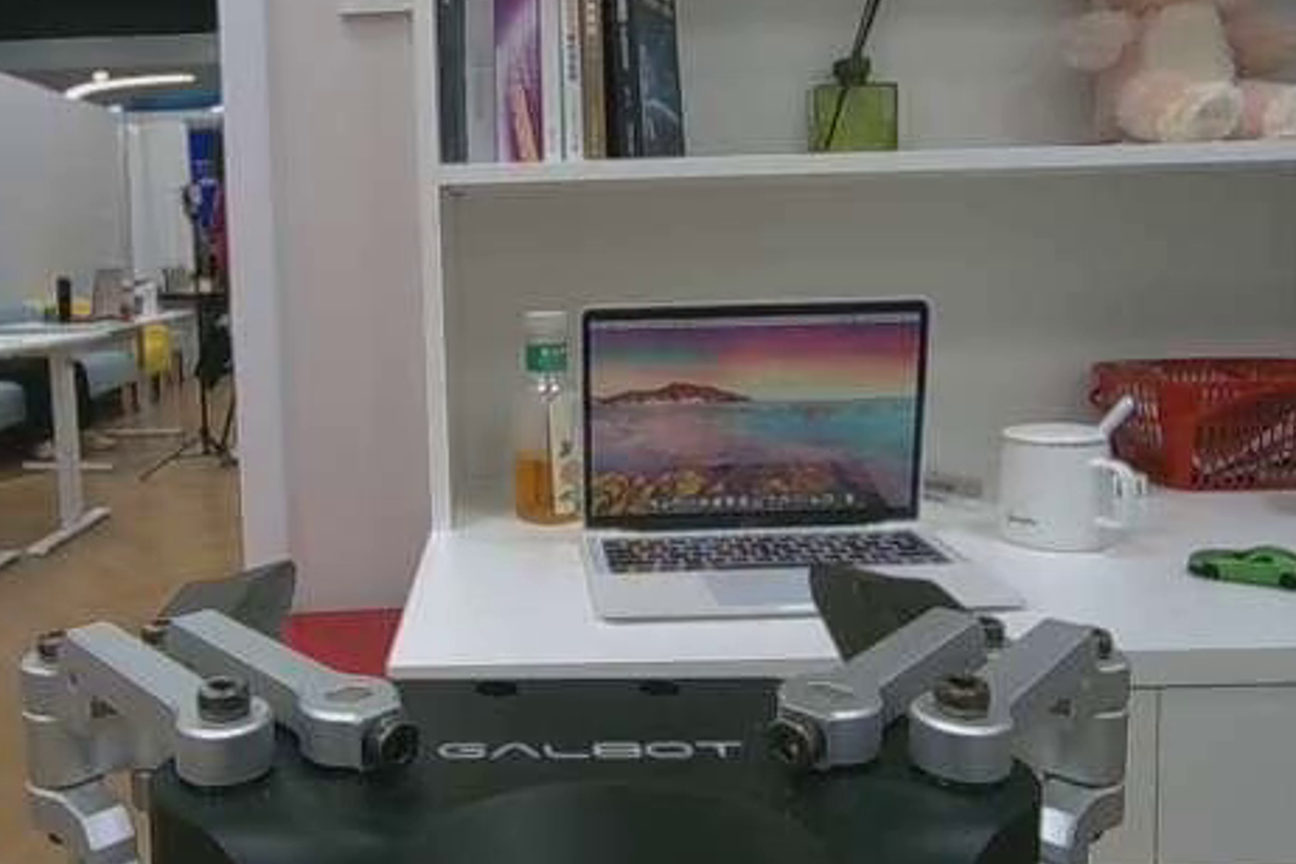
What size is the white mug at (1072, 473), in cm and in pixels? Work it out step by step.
Actual size ~ 10.4 cm
Edge pixels: (1072, 424), (1072, 551)
Apparent size = 551 - 424 = 127 px
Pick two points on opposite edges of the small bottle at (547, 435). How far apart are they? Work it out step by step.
Actual size ~ 20.1 cm
Edge pixels: (547, 312), (547, 523)
Apparent size = 523 - 312 = 211 px
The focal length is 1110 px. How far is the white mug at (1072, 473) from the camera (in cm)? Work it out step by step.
Distance from the camera = focal length * actual size / apparent size = 1110 * 10.4 / 127 = 90.9 cm
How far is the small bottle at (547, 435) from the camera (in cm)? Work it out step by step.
Distance from the camera = focal length * actual size / apparent size = 1110 * 20.1 / 211 = 105.7 cm
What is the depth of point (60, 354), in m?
3.988
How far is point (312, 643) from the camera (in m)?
1.207
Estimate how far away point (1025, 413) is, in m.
1.259
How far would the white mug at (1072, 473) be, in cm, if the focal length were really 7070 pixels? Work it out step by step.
Distance from the camera = focal length * actual size / apparent size = 7070 * 10.4 / 127 = 579.0 cm
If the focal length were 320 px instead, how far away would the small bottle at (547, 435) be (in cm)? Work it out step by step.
Distance from the camera = focal length * actual size / apparent size = 320 * 20.1 / 211 = 30.5 cm
